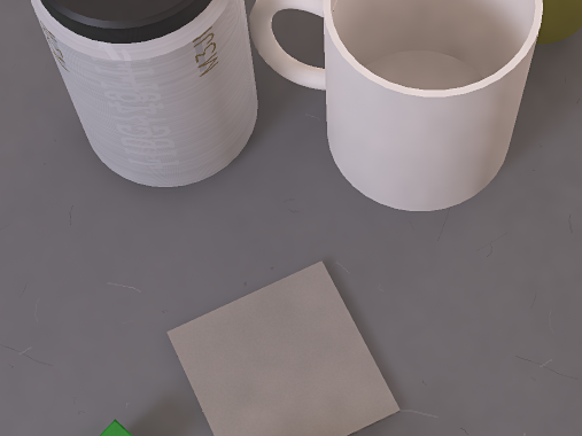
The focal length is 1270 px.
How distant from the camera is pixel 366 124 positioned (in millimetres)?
538

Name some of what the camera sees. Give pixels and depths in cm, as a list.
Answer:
- mug [418, 45]: 62.5 cm
- tile [281, 374]: 56.8 cm

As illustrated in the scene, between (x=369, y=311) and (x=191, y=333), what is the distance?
8.2cm

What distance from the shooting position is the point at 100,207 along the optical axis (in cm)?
60.8

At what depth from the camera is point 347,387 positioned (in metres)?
0.564

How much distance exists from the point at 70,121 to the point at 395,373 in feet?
0.666

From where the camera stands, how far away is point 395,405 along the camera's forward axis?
1.838ft

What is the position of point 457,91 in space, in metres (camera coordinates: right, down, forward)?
(0.065, -0.049, 0.498)

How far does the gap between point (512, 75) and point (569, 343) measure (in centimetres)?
13.5

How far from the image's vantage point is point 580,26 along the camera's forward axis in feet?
2.074

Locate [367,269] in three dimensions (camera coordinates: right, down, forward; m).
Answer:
(0.036, 0.024, 0.590)

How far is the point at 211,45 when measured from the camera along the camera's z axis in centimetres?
51.2

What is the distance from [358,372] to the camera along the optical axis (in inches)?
22.31

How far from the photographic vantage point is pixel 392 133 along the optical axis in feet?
1.750
